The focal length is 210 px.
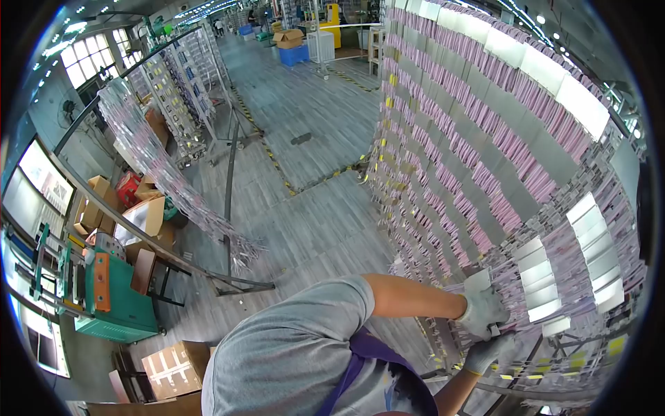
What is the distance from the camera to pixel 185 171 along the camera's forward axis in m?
2.016

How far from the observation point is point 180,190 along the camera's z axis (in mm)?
844

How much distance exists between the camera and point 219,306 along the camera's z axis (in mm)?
1331

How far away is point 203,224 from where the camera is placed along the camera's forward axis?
1.111 m

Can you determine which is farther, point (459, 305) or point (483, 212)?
point (483, 212)

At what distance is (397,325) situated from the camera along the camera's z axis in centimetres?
122.1

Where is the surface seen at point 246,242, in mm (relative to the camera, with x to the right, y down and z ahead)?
(-608, 237, 1484)

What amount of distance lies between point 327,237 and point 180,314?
1.386 m

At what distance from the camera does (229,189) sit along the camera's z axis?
153.1cm

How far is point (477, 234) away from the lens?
0.619 m

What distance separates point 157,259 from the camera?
1.091 metres

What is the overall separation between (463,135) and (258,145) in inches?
82.96

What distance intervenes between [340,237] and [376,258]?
1.043ft

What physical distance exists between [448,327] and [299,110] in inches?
104.51

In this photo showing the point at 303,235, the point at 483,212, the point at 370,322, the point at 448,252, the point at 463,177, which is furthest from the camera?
the point at 303,235

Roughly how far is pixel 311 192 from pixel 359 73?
2421 mm

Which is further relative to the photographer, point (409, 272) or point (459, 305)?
point (409, 272)

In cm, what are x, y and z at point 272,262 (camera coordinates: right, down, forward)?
(-41.7, 38.4, 150.9)

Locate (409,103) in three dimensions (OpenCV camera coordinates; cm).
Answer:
(38.5, -51.4, 87.7)

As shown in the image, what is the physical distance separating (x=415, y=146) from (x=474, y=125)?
1.385ft

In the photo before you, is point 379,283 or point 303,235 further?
point 303,235

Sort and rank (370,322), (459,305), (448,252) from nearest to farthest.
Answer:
(459,305) → (448,252) → (370,322)

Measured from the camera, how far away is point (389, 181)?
1.371m
